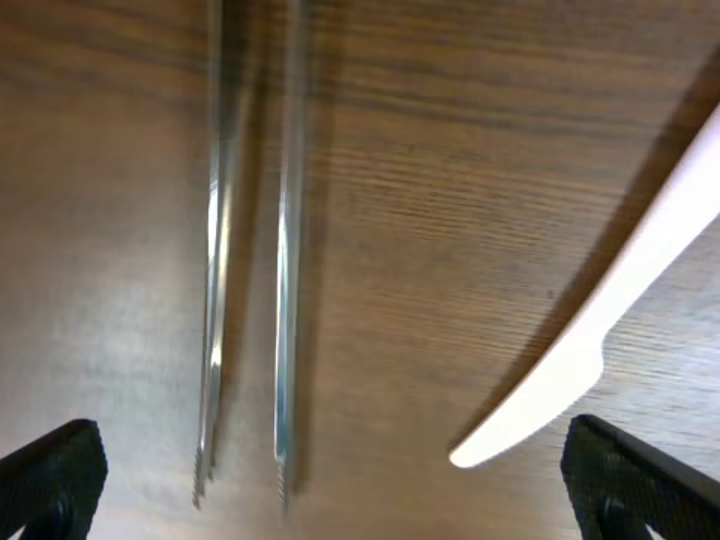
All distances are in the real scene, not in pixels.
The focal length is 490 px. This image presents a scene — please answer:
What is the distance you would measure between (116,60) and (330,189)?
7.4 centimetres

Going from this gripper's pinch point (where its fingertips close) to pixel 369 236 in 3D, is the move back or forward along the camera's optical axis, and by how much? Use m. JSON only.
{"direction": "forward", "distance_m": 0.065}

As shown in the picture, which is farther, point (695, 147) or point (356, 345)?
point (356, 345)

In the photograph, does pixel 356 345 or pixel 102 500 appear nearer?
pixel 356 345

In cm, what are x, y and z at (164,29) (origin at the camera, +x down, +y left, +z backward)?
(-6.8, 5.5, -13.5)

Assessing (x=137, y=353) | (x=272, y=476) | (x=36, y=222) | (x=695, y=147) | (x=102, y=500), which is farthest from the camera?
(x=102, y=500)

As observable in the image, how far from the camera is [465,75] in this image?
0.442 ft

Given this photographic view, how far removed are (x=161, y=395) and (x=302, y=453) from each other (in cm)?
6.6

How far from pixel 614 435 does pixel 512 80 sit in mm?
95

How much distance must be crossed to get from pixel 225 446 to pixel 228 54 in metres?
0.163

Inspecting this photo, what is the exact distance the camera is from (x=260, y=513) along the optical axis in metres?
0.238

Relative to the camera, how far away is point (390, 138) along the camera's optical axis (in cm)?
14.4

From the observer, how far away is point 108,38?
137mm

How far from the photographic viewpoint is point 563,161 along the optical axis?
14.4cm

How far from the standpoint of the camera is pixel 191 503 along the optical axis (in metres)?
0.239

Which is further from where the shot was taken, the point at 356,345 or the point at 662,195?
the point at 356,345

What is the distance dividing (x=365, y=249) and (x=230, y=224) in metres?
0.046

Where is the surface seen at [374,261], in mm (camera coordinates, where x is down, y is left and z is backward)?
(-3, -5, -165)

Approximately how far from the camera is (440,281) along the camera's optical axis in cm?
16.6

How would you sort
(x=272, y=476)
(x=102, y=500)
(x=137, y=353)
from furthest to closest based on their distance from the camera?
1. (x=102, y=500)
2. (x=272, y=476)
3. (x=137, y=353)

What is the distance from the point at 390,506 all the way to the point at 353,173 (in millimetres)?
159

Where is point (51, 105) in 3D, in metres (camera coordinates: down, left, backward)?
(-0.052, 0.097, -0.148)

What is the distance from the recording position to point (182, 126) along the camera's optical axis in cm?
14.8

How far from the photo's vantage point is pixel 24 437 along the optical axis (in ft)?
0.745

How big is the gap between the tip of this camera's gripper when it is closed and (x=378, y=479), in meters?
0.136

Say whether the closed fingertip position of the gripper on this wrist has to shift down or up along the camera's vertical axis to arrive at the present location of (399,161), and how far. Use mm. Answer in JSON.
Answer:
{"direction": "up", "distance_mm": 67}

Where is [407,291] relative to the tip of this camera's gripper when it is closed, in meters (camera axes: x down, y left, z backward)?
(-0.026, -0.021, -0.074)
